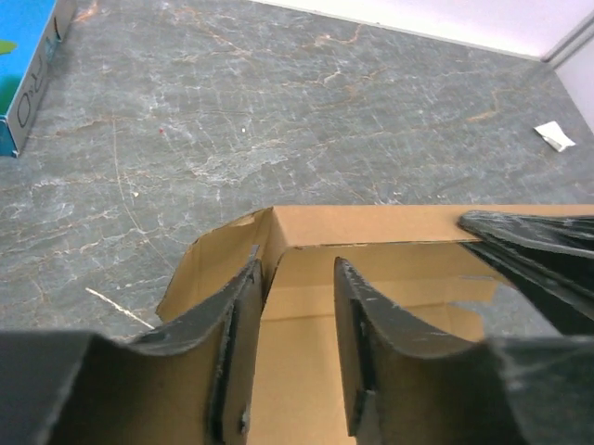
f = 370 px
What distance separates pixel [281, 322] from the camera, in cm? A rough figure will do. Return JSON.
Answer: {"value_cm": 26}
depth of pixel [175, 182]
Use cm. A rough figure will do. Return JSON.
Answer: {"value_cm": 32}
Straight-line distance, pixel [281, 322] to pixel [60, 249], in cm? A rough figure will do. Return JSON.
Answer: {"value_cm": 17}
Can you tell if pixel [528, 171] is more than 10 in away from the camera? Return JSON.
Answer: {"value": true}
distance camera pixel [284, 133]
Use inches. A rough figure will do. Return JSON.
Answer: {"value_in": 15}
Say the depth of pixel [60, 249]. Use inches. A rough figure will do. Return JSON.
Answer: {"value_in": 11}
